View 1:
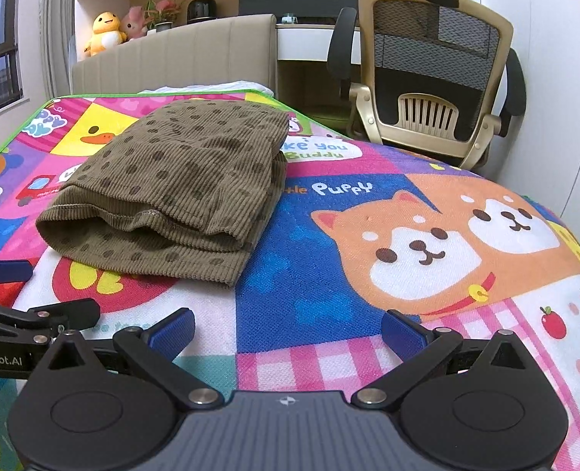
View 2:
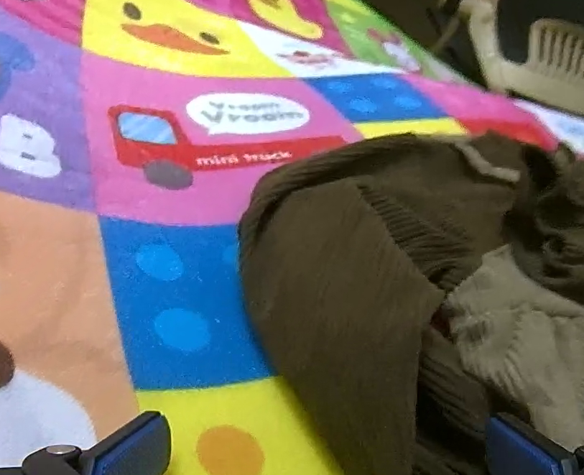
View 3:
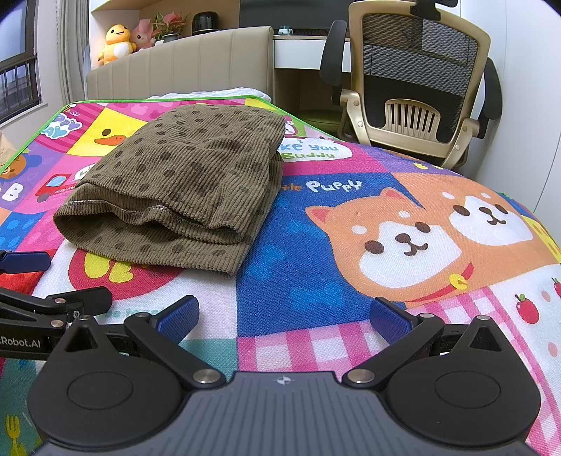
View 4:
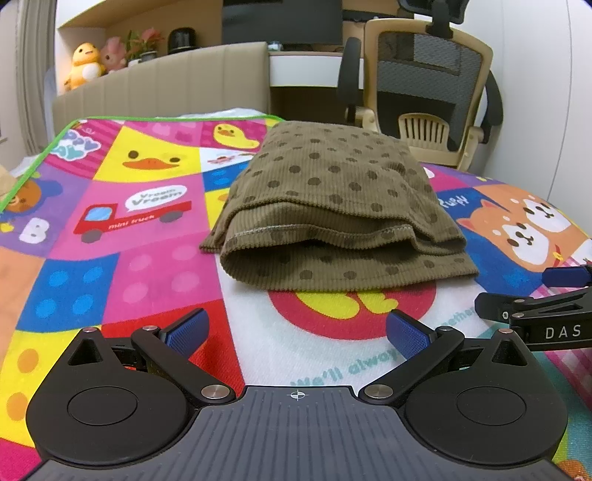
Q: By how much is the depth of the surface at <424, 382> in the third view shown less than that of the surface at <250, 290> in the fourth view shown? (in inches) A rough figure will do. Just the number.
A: 5
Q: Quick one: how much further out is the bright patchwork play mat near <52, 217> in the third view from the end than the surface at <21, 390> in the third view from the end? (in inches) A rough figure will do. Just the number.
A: 3
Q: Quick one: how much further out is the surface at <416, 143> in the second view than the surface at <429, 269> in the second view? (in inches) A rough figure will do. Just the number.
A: 4
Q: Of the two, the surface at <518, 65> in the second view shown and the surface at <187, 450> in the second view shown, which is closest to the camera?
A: surface at <187, 450> in the second view shown
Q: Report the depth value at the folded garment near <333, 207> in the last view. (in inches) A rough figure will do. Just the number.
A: 7
